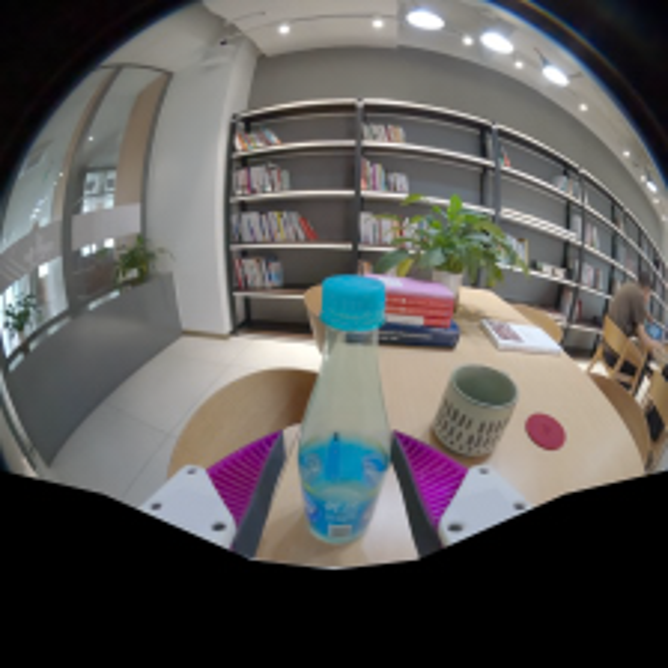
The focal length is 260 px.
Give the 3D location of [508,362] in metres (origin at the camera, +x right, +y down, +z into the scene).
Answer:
(0.391, 0.066, 0.491)

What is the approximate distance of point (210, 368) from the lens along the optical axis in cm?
179.3

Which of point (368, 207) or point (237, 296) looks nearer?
point (368, 207)

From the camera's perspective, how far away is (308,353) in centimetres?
205.9

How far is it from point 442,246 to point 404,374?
40.9cm

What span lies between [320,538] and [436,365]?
39.2 centimetres

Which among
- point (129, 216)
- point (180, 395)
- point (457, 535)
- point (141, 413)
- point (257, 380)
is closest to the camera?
point (457, 535)

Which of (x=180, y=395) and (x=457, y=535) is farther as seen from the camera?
(x=180, y=395)

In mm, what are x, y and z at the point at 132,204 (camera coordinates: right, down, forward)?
(-1911, -1215, 1624)

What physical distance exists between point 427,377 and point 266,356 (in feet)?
5.594

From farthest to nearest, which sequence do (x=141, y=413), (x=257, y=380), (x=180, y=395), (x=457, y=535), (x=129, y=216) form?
(x=129, y=216)
(x=180, y=395)
(x=141, y=413)
(x=257, y=380)
(x=457, y=535)

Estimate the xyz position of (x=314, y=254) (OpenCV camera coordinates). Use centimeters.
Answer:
(-18.0, -68.0, 219.6)

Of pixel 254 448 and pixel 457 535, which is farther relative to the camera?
pixel 254 448

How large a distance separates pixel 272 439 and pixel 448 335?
0.488 meters

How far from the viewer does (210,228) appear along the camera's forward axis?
184.3 centimetres

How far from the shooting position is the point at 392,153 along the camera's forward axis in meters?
1.687

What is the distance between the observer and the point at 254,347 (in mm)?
2126

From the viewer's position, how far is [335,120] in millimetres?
1641

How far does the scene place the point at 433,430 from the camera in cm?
32.1

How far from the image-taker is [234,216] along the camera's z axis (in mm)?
1969

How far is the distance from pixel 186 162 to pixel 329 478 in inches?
98.74

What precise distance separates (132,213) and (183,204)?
601 mm

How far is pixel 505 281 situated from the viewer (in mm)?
2001
